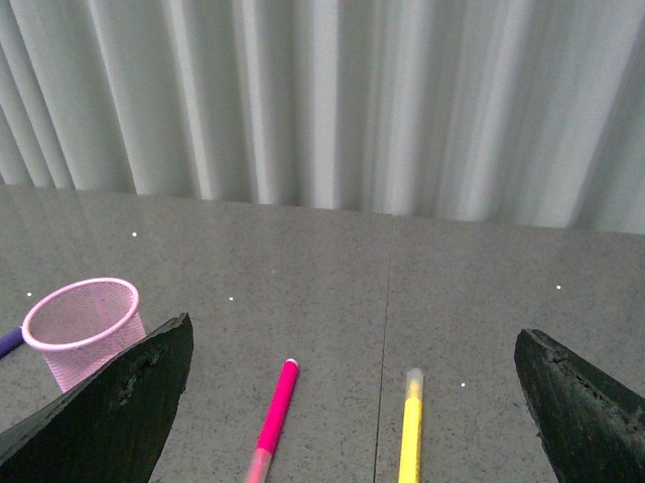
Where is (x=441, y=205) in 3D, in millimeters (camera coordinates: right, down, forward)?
(212, -72, 713)

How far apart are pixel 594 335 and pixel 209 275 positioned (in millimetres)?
471

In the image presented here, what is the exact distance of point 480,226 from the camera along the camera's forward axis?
2.192 feet

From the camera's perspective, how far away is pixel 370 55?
2.001ft

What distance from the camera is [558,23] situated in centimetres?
54.1

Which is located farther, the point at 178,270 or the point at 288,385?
the point at 178,270

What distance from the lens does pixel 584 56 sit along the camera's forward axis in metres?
0.55

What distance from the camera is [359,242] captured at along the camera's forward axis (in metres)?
0.62

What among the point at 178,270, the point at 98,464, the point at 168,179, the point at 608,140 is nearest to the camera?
the point at 98,464

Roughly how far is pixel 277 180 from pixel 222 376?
0.41 m

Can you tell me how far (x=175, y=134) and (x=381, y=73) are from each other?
39.0 cm

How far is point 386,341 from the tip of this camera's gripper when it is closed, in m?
0.35

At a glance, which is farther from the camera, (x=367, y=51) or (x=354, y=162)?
(x=354, y=162)

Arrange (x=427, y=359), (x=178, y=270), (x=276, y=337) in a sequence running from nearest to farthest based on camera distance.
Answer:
1. (x=427, y=359)
2. (x=276, y=337)
3. (x=178, y=270)

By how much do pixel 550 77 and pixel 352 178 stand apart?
332 mm

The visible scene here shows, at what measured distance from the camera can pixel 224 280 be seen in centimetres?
53.1

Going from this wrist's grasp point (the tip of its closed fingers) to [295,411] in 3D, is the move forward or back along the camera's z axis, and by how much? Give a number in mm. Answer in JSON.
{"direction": "forward", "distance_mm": 258}

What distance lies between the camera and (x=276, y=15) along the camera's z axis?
59.5 centimetres

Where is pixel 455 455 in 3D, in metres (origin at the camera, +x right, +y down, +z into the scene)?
(0.107, 0.170, 0.323)

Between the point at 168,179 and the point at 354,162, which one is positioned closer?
the point at 354,162

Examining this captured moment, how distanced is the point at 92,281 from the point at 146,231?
28.5 centimetres

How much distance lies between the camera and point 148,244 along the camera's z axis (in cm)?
61.4

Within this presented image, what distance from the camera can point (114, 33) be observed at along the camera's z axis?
62.3cm

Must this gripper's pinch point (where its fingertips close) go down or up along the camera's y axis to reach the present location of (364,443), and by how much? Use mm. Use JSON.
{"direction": "down", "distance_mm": 142}

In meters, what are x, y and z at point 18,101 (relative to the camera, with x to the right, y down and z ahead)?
(-0.555, -0.266, 0.726)

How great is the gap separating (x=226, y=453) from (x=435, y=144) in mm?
541

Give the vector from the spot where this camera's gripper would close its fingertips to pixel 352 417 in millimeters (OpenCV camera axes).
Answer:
(18, 129, 253)
